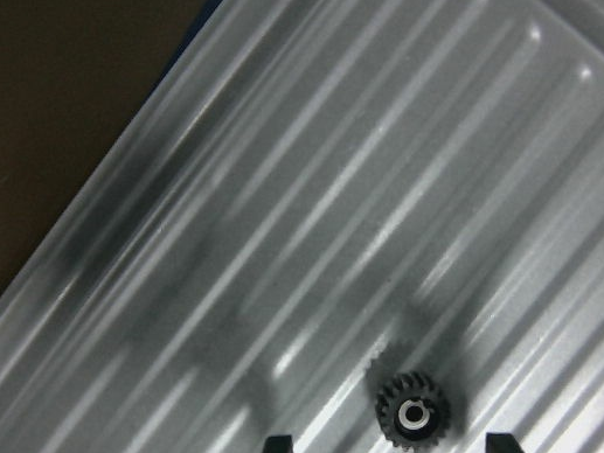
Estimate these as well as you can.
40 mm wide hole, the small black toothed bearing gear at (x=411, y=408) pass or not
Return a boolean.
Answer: true
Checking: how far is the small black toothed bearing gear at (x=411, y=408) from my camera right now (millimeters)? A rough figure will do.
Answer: roughly 160 mm
